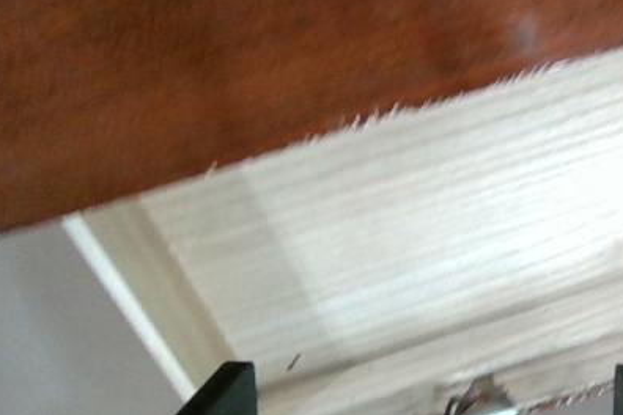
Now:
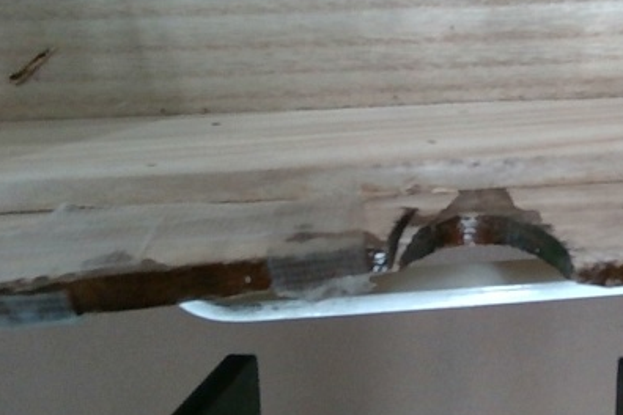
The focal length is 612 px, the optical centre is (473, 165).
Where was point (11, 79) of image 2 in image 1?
[287, 369]
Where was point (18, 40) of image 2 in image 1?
[287, 354]
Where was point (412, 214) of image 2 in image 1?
[453, 399]
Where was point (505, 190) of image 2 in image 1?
[491, 375]
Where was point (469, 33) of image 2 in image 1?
[464, 301]
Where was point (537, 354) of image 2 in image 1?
[586, 413]
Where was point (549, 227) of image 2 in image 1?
[506, 393]
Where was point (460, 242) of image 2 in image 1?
[476, 404]
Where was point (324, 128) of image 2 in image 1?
[414, 359]
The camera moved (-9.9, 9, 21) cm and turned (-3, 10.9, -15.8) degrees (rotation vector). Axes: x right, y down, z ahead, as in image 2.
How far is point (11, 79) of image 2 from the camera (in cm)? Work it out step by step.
Match in image 1: (287, 369)
Lens distortion: small
With the camera's turn undone = (287, 369) rotated by (3, -10.9, 15.8) degrees = (106, 272)
Disparity in y = 272 - 79 = 193 px
Pixels from centre = 272 - 165 = 107 px
Depth = (focal length * move down - pixels from centre * move ahead) / disparity = (612 * 9 - 107 * 21) / 193 = (5508 - 2247) / 193 = 3261 / 193 = 16.9 cm
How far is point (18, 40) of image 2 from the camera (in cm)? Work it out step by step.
Match in image 1: (287, 354)
Lens distortion: too large to triangulate
Depth by eye ≈ 16.4 cm
